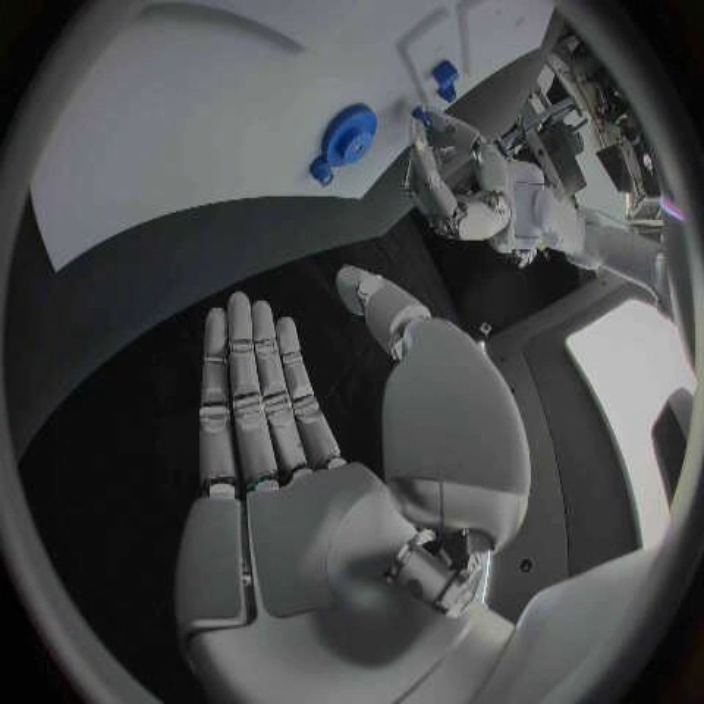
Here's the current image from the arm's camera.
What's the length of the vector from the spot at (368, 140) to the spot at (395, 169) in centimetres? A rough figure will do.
19 centimeters
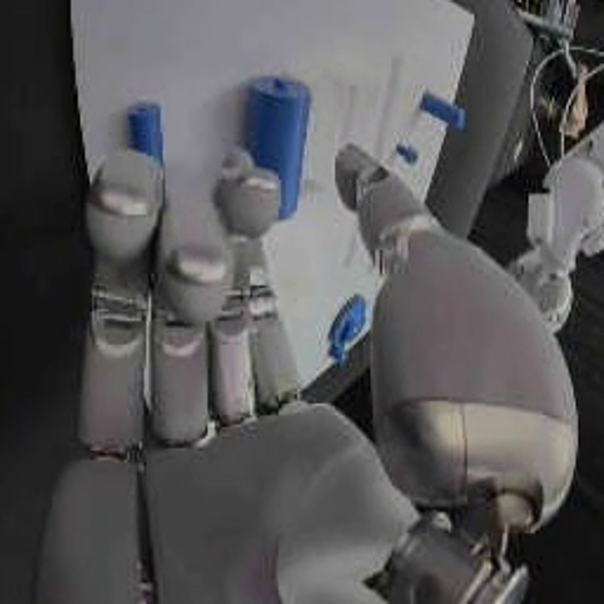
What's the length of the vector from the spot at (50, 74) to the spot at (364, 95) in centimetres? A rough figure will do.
20 centimeters
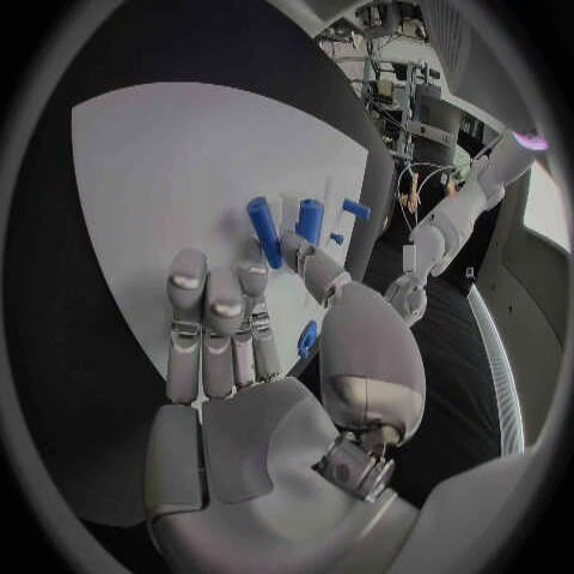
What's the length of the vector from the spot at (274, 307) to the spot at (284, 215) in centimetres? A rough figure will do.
9 centimeters
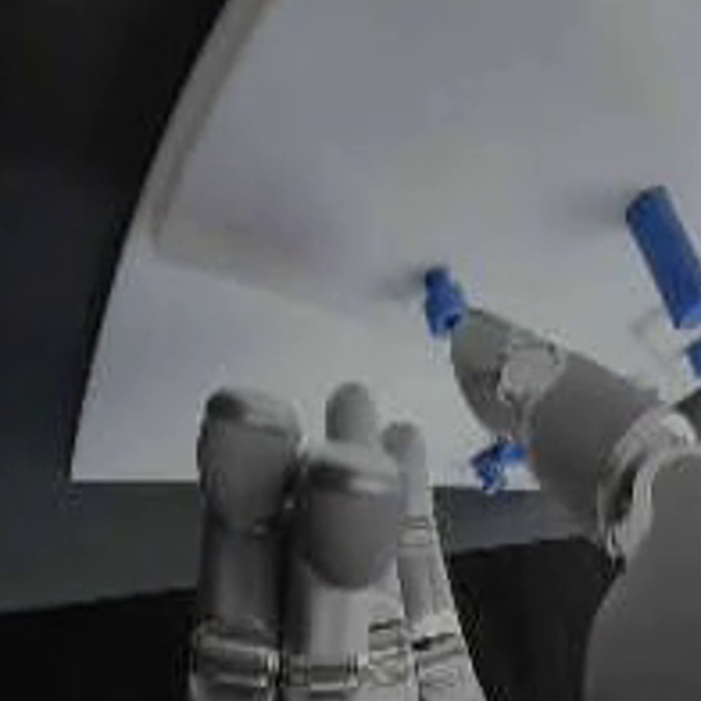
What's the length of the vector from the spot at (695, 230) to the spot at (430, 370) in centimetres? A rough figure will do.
13 centimeters
